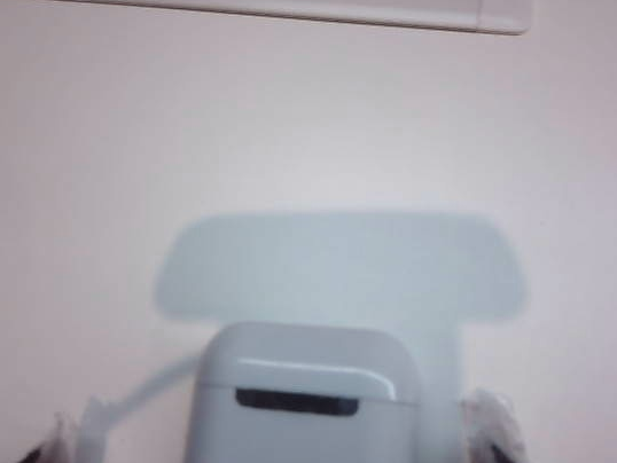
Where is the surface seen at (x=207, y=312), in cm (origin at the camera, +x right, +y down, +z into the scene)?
(-2.4, 1.9, 12.3)

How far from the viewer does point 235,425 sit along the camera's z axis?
0.092m

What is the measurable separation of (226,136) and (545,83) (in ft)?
0.273

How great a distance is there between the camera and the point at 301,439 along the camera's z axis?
0.090 metres

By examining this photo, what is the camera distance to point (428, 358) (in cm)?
11.3

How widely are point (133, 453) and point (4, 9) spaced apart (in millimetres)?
141

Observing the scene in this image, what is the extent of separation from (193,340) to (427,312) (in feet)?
0.177

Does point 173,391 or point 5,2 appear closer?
point 173,391

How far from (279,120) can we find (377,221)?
39mm

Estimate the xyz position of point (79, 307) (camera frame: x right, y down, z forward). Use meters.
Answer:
(-0.055, 0.018, 0.127)

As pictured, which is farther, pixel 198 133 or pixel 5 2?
pixel 5 2

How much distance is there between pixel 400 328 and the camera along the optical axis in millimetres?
116

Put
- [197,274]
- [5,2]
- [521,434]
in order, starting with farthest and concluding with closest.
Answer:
[5,2] → [197,274] → [521,434]

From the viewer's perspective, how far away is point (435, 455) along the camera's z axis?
0.105m

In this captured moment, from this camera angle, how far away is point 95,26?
0.522ft

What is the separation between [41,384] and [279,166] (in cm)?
7.6

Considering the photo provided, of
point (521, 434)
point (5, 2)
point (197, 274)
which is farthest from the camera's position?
point (5, 2)

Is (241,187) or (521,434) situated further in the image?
(241,187)

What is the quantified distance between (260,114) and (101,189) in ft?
0.152

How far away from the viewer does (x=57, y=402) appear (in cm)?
11.9

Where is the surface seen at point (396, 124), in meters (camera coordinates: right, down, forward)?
(0.023, -0.028, 0.135)

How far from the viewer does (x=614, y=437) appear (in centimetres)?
10.3

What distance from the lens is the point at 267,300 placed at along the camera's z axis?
0.122 meters
